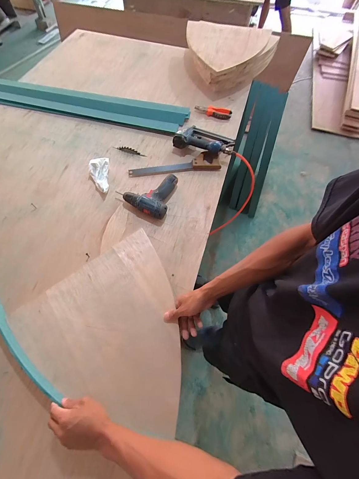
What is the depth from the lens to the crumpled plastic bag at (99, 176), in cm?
81.7
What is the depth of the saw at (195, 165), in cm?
85.5
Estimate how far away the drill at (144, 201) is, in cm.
76.8
